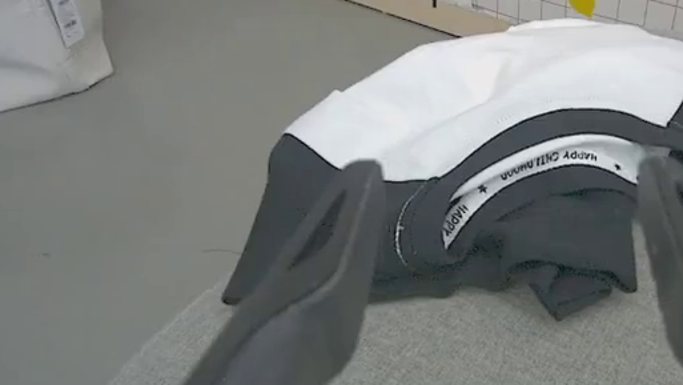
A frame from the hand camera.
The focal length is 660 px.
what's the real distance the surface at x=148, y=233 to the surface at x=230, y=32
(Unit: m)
About 0.647 m, straight-line.
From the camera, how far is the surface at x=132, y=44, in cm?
It's roughly 146.9 cm from the lens.
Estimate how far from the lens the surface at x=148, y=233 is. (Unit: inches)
About 38.0 in from the camera.
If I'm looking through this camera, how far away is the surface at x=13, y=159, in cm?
The camera is 115.9 cm from the surface at x=13, y=159.
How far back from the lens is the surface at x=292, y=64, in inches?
It's about 52.1 in away.
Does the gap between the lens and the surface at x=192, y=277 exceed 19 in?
yep
